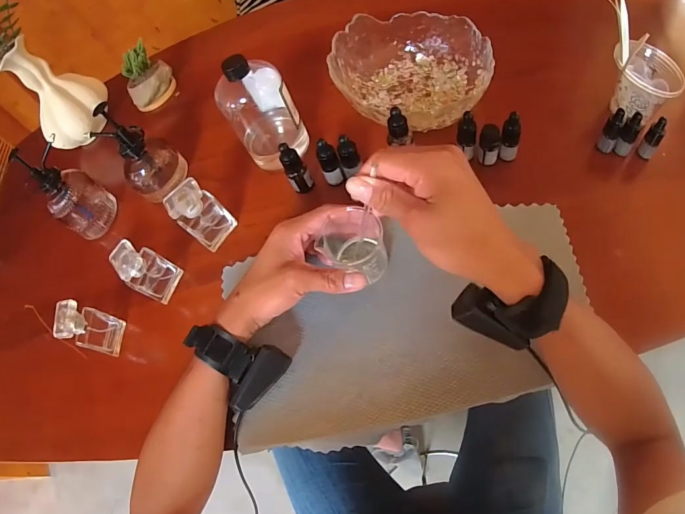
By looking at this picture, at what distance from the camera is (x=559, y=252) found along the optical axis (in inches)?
14.91

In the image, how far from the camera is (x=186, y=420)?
0.33m

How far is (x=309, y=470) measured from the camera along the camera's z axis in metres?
0.55

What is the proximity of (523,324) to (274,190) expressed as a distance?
33.7 cm

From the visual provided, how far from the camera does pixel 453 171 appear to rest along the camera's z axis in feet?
0.83

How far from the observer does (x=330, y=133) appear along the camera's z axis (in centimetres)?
50.0

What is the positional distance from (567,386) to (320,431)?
0.24 m

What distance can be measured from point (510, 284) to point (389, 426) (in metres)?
0.20

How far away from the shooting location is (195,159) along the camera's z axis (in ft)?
1.77

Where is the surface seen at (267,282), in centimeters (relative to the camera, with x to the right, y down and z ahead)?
(-6.5, 2.1, 34.9)

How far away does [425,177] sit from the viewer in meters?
0.26

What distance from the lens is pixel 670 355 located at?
991mm

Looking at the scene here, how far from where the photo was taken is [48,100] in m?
0.53

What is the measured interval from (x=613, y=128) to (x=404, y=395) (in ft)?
1.25

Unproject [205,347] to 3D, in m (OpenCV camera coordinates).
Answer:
(-0.125, 0.078, 0.347)

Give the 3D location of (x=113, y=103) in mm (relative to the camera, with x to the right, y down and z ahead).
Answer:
(-424, -292, 626)
